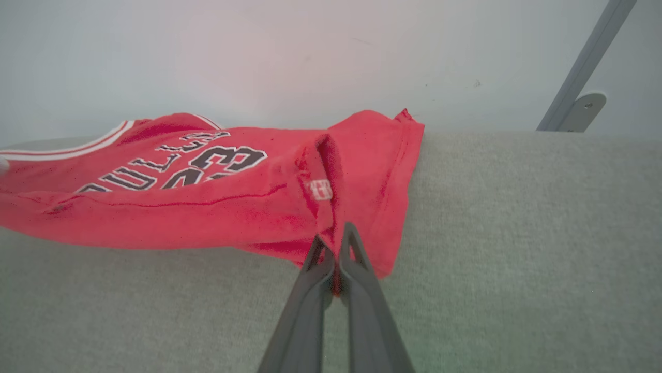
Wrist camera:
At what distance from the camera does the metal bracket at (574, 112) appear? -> Depth: 36.3 cm.
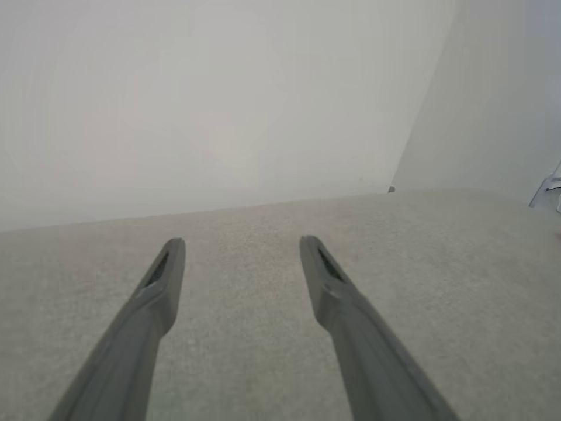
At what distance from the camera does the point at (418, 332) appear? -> Depth: 22.1 cm.
